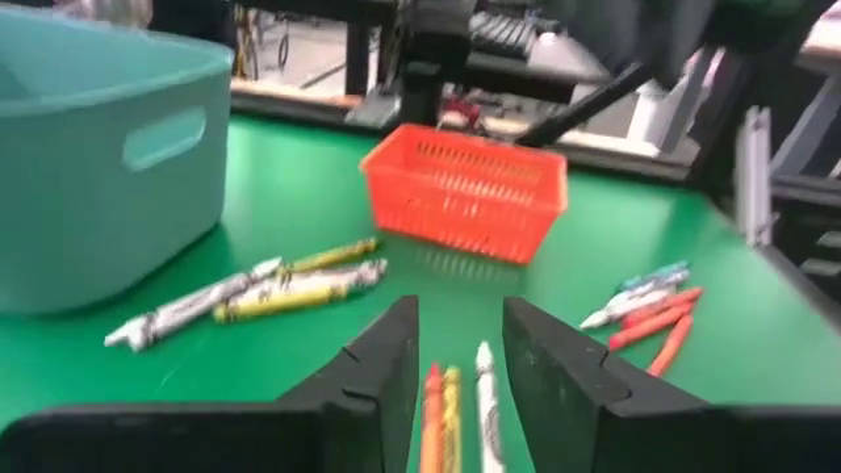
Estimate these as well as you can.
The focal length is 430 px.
With zero at the image's left edge, would a horizontal ruler reading at the orange-red crayon at (676, 339) exceed one at the yellow crayon at (451, 376)?
Answer: yes
Turn the picture a quarter turn clockwise: would the orange-red crayon at (676, 339) be above or below the yellow crayon at (451, 376)?
Answer: below
